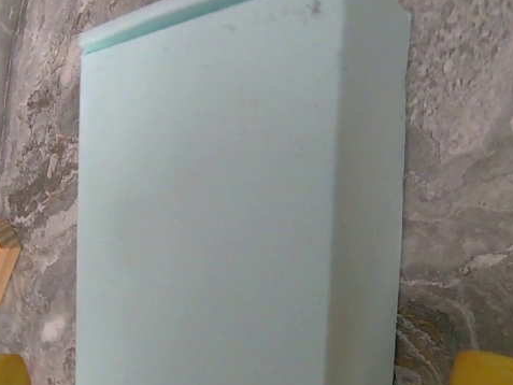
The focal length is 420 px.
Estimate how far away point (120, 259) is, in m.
0.136
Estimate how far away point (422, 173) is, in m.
0.119
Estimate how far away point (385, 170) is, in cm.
11.1
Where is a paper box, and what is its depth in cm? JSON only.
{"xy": [226, 241], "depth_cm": 10.9}
